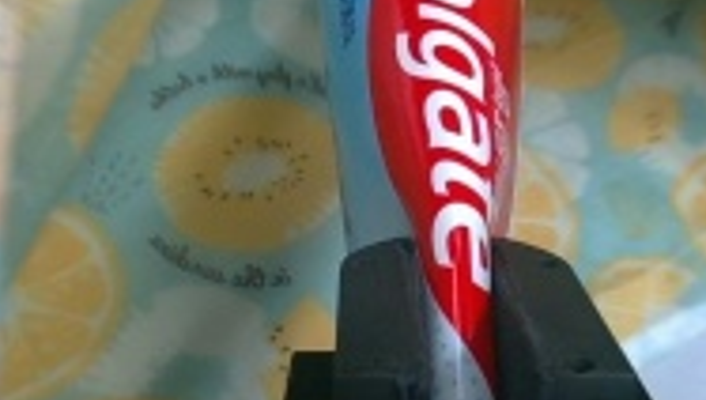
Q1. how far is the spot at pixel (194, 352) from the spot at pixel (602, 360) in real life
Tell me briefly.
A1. Looks like 4.9 inches.

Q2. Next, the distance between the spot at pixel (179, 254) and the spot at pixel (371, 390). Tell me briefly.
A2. That's roughly 5.1 inches.

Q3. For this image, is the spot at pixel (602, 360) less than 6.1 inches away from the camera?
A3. yes

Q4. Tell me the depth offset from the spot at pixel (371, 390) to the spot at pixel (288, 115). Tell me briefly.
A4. Around 5.7 inches, I think.

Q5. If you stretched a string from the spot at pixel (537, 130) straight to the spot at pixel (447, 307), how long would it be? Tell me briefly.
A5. Estimated: 5.6 inches.

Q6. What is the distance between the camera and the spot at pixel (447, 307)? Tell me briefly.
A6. Somewhere near 3.6 inches.

